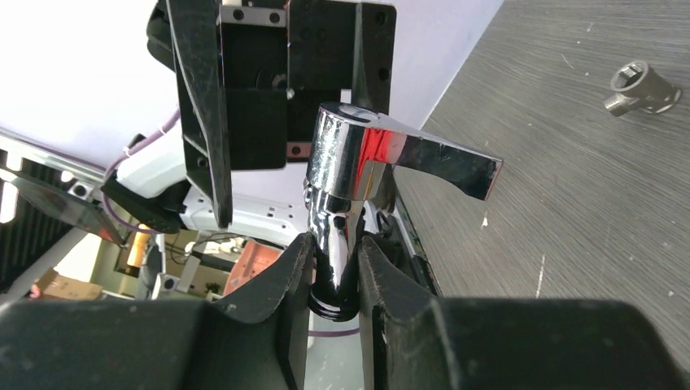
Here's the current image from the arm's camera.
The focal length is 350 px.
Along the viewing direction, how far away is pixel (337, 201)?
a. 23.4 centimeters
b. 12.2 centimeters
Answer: b
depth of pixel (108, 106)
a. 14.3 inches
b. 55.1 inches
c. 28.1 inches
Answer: c
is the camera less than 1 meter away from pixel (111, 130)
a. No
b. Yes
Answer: b
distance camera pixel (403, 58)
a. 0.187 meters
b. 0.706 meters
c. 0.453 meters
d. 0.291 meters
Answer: b
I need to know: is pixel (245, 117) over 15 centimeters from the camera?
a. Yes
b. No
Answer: a
